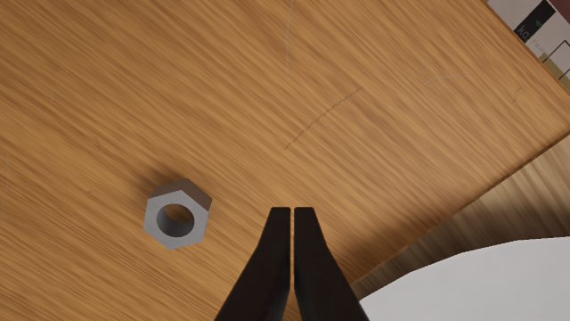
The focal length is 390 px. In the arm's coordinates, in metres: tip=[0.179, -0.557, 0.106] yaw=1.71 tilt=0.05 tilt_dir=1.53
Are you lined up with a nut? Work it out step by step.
Nut: at (170, 226)
Going straight down, the gripper lands at: (283, 146)
Offset right in the picture ≈ -0.051 m
Offset up in the picture ≈ -0.035 m
Picture right, in the arm's axes = (cos(yaw), sin(yaw)) = (cos(1.71), sin(1.71)) = (-0.139, 0.990)
Picture up, in the arm's axes = (-sin(yaw), cos(yaw)) = (-0.990, -0.139)
Move = offset right × picture right + offset up × picture up = -0.051 × (-0.139, 0.990) + (-0.035) × (-0.990, -0.139) = (0.042, -0.046) m
Goal = tip + move = (0.179, -0.557) + (0.042, -0.046) = (0.221, -0.603) m
Length of the move = √(0.042² + (-0.046)²) = 0.062 m
Lined up (within 0.02 m)? 0.062 ≥ 0.02, so no
